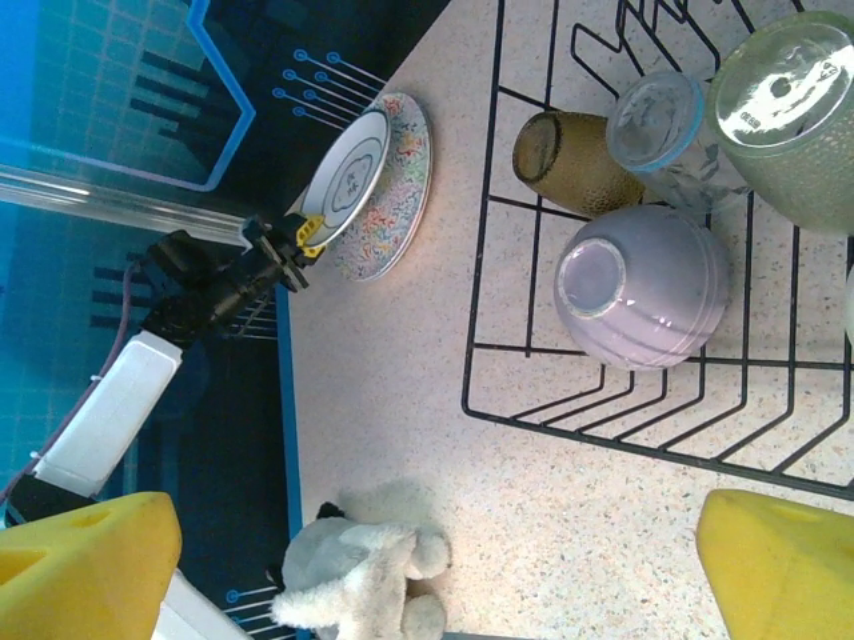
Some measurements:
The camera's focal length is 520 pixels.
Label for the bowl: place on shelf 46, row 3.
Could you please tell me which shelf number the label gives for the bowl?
Shelf 46.
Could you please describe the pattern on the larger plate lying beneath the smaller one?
It has a busy, multicoloured speckled pattern on a pale background.
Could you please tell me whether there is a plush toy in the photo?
Yes, there is a soft grey and white plush toy near the bottom of the photo.
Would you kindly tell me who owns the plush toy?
I'm sorry, but the photo can't tell me who owns it.
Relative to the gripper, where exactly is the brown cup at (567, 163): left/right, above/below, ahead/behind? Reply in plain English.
To get to the brown cup at (567, 163): 9.0 cm right, 1.5 cm up and 29.4 cm forward.
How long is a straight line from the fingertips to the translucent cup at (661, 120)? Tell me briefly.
28.1 cm from the fingertips.
